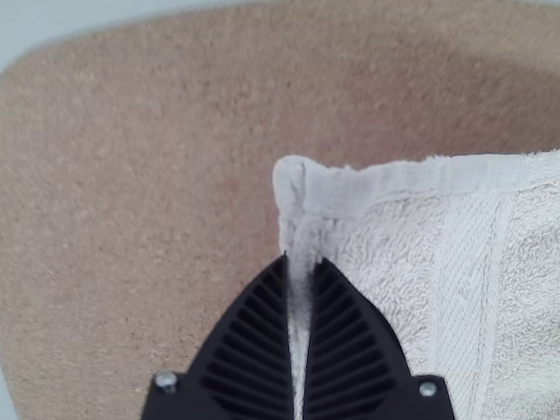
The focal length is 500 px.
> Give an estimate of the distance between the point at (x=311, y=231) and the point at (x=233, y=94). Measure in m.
Roughly 0.055 m in a straight line.
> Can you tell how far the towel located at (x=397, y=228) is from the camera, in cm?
Estimated at 14.4 cm.
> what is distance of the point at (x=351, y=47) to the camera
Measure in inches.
The depth is 6.4 in.
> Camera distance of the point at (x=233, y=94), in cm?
Somewhere near 16.3 cm.
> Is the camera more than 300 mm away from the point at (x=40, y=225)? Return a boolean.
False
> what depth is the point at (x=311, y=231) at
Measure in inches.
Looks like 5.6 in.
